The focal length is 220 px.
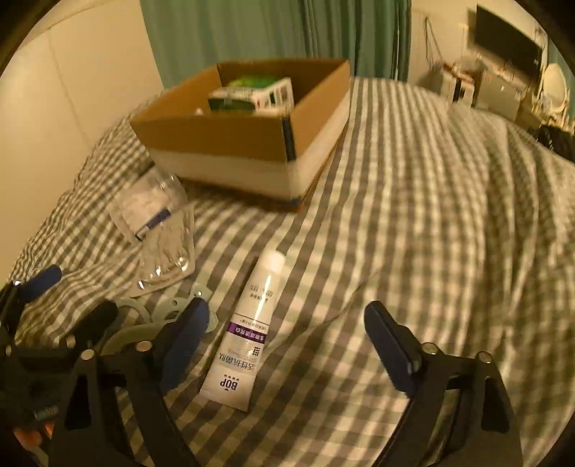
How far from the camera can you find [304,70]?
0.24 meters

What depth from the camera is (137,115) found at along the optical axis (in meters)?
0.20

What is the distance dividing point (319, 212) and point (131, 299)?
194 mm

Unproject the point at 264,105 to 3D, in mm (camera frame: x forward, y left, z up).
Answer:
(231, 28, 163)

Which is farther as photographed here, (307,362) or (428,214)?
(428,214)

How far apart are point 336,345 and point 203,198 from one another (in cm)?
20.3

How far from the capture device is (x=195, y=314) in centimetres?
9.1

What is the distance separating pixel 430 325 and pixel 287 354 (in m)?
0.11

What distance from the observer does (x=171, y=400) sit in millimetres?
112

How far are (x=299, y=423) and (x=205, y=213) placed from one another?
200 millimetres

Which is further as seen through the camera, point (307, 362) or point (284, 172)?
point (284, 172)

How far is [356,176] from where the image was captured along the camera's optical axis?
23.6 cm

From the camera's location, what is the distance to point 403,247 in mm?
182

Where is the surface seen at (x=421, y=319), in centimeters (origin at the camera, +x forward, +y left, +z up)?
(13.9, -10.2, -6.0)

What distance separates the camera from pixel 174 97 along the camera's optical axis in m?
0.24

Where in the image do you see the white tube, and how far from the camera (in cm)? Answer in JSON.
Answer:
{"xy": [248, 327], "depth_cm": 13.5}

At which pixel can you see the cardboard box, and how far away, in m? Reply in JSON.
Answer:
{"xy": [248, 140], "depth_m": 0.156}

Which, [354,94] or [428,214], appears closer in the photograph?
[428,214]

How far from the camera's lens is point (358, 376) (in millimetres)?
128
